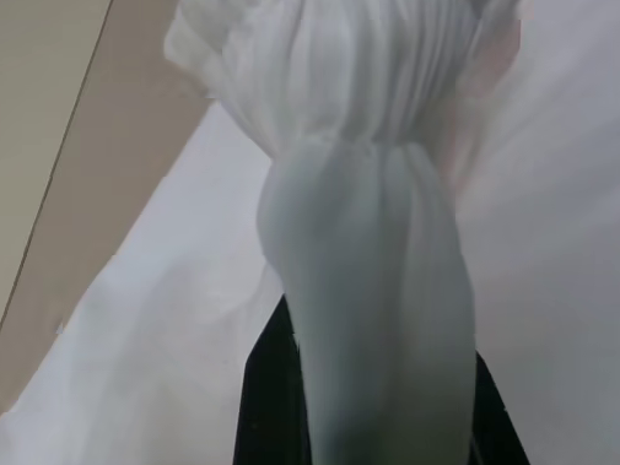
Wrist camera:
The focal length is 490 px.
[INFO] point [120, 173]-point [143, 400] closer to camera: point [143, 400]
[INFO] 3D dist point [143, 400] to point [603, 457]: 0.160 m
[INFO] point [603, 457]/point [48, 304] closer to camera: point [603, 457]
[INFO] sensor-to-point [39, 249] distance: 0.256 m
